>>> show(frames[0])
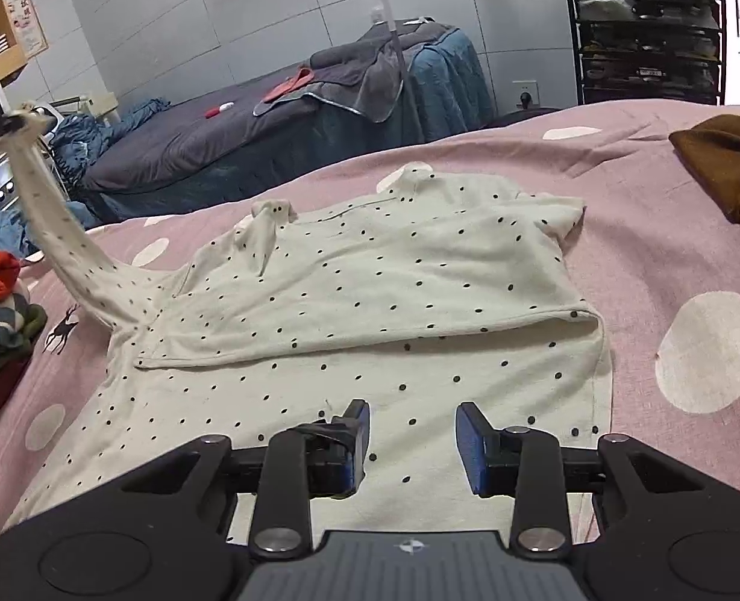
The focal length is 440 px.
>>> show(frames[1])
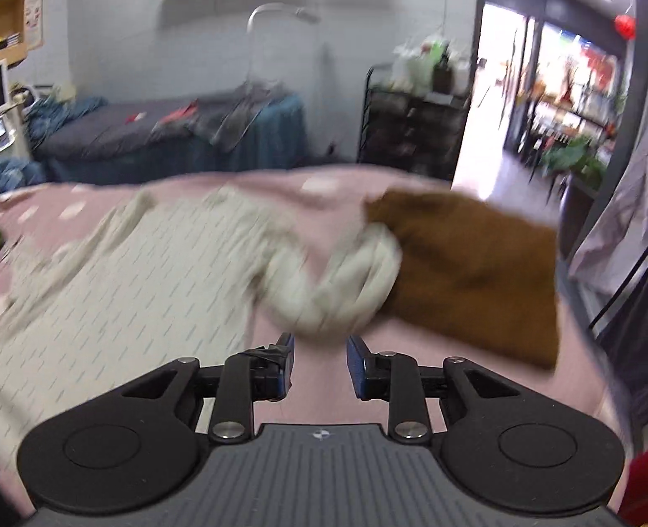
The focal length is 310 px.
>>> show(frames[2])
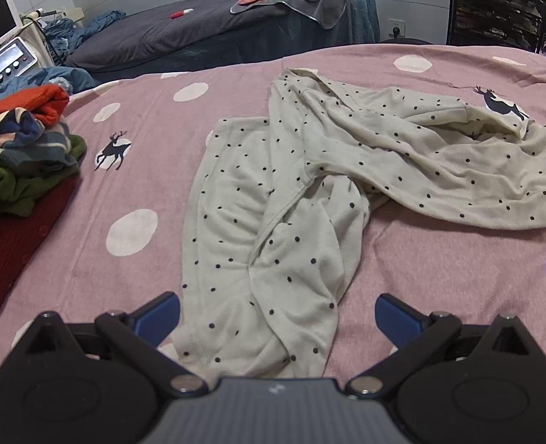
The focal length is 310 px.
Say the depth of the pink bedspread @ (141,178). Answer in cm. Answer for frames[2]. 38.4 centimeters
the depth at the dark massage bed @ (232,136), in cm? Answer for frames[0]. 108.6 centimeters
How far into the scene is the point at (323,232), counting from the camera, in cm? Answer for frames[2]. 22.8 centimeters
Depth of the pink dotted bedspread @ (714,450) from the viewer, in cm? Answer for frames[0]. 14.7 centimeters
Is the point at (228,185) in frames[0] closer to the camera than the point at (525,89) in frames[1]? Yes
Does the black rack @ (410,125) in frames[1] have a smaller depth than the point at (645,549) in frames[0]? No
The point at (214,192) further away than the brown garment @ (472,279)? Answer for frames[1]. Yes
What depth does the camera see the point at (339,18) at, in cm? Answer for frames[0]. 143.2 centimeters
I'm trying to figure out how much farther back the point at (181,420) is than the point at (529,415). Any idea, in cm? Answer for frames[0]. 11.1 centimeters
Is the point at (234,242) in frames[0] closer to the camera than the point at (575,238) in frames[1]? Yes
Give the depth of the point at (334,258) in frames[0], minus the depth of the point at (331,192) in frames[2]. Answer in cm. 14.3 centimeters
